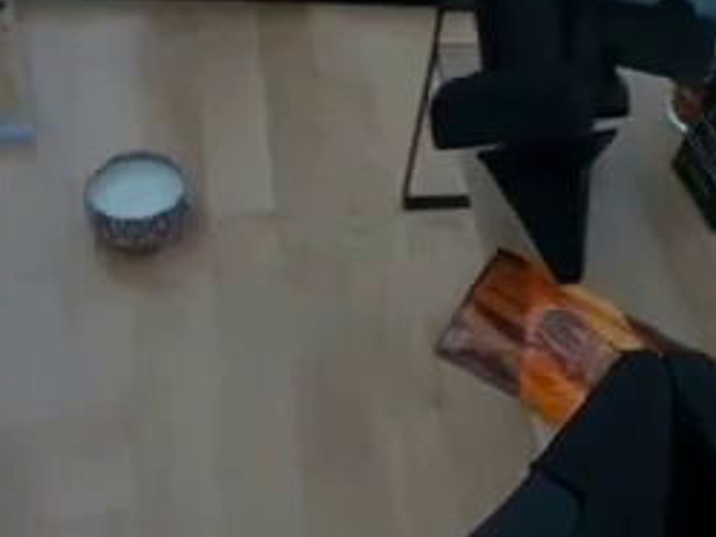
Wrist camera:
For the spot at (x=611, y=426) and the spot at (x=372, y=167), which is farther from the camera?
The spot at (x=372, y=167) is further.
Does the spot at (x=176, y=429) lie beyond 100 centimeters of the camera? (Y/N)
N
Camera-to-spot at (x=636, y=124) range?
Depth: 54.6 centimeters.
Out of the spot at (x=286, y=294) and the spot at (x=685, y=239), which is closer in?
Going with the spot at (x=685, y=239).
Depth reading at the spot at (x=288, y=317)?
About 61.8 centimeters.
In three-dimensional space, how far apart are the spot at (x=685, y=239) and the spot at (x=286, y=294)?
roughly 26.3 centimeters
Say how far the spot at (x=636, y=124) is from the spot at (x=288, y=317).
Around 25.0 centimeters.
